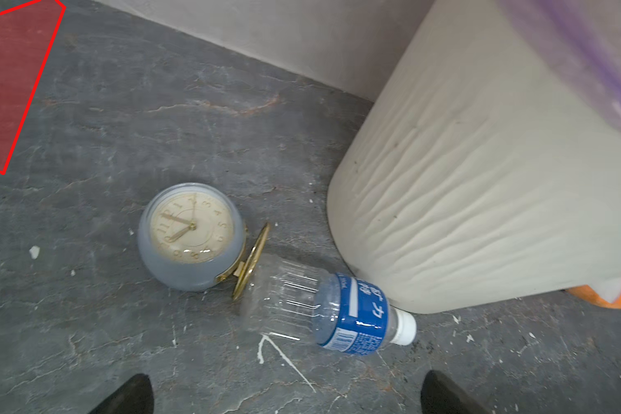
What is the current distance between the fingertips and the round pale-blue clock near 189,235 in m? ~0.164 m
